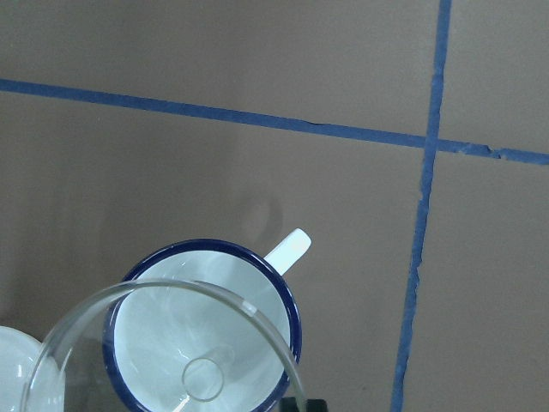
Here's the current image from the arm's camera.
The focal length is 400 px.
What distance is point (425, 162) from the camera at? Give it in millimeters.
Approximately 326 millimeters.
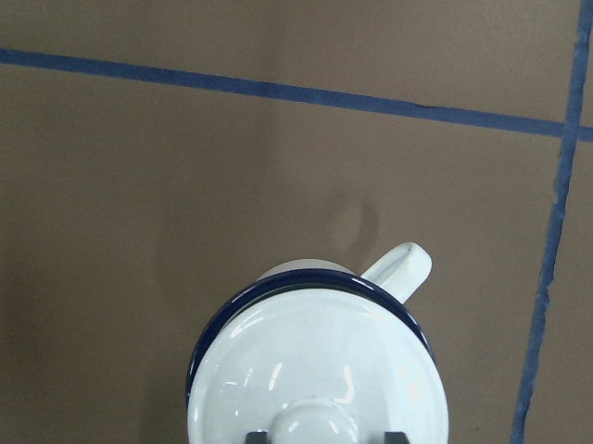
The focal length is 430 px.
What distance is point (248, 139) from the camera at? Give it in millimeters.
Approximately 284 millimeters.
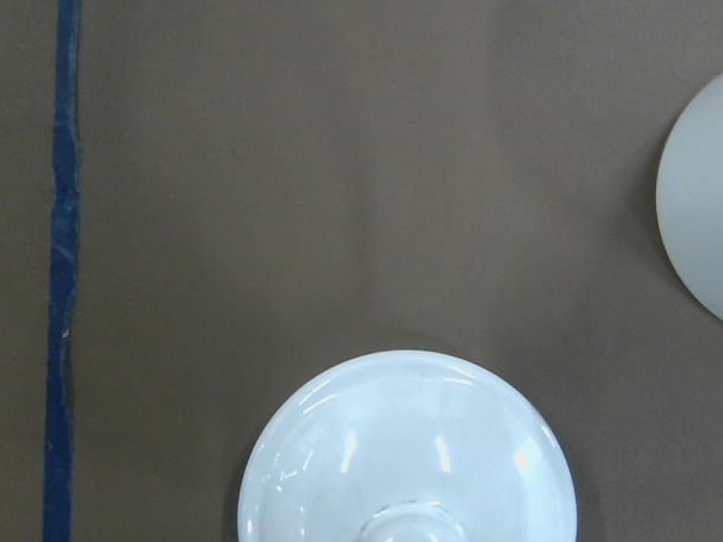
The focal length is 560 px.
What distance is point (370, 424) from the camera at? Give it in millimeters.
Approximately 172 millimeters.
